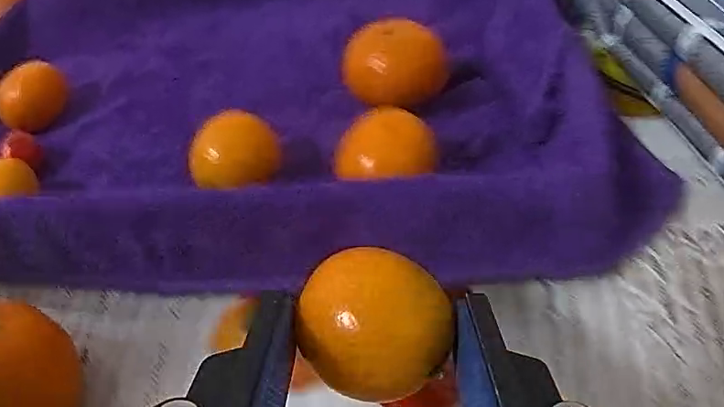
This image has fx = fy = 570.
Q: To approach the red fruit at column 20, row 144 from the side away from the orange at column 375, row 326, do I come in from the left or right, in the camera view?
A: Left
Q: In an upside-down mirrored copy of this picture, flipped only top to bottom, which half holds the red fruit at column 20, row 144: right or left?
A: Left
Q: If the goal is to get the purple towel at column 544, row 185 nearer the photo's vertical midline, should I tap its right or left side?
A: Right
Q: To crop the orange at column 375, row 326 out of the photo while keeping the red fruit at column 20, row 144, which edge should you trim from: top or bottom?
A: Bottom
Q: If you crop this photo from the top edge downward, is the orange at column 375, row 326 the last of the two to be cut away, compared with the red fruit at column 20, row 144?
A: Yes
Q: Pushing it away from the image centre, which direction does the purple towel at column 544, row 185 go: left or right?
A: Right
